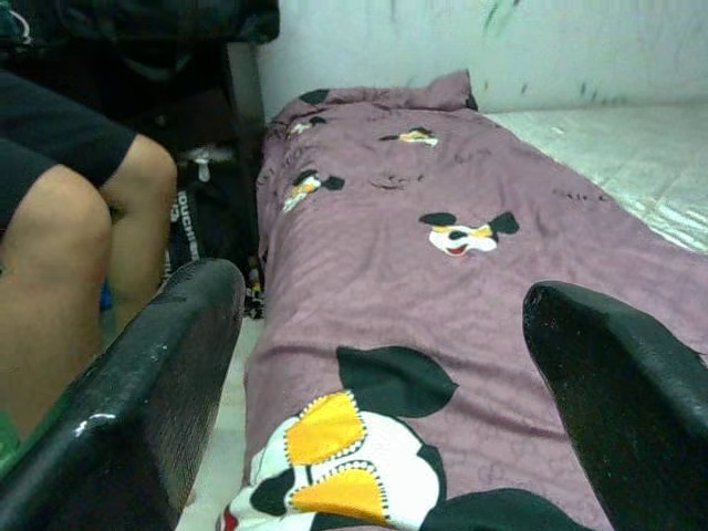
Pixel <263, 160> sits 44.7 inches from the camera.
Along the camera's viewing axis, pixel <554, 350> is 3.5 inches out.
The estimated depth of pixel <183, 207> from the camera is 40.7 inches.
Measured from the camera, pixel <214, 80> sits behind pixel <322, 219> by 10.1 inches.
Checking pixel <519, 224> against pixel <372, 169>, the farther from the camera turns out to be pixel <372, 169>.
